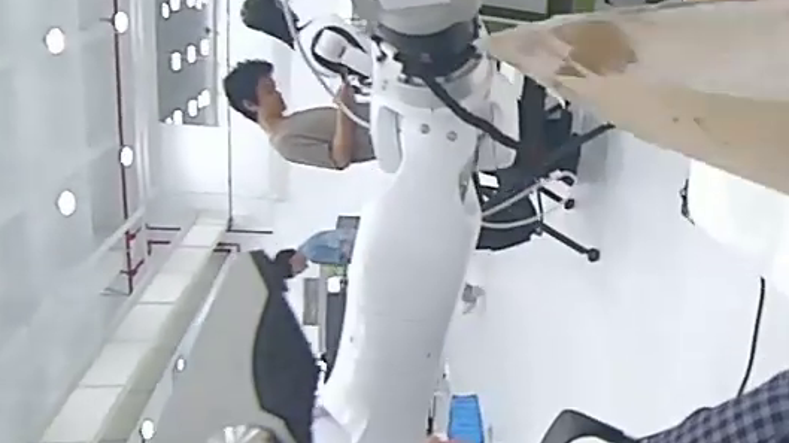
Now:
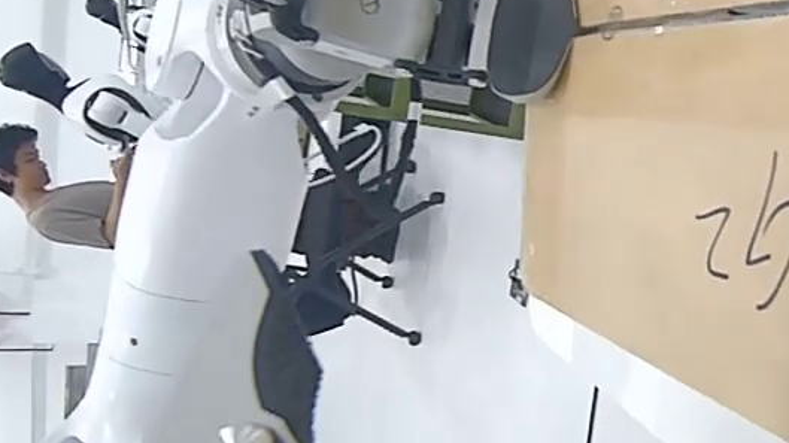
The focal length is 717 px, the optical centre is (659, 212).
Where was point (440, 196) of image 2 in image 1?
[610, 124]
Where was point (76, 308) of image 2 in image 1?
[311, 225]
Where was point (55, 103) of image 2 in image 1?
[288, 41]
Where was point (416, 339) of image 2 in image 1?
[595, 255]
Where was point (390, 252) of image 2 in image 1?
[573, 173]
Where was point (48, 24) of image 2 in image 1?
out of view
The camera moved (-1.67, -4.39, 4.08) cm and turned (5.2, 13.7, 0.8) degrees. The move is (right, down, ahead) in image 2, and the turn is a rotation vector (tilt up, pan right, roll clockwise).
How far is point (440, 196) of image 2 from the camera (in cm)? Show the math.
Same point in image 1: (610, 124)
Lens distortion: small
Corrected for the turn = (610, 124) rotated by (-5.2, -13.7, -0.8) degrees = (431, 189)
Parallax in x = 431 − 440 = -9 px, too small to triangulate
Depth by eye ≈ 252.2 cm
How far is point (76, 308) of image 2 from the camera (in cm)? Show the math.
Same point in image 1: (311, 225)
Lens distortion: too large to triangulate
Depth by eye ≈ 553.3 cm
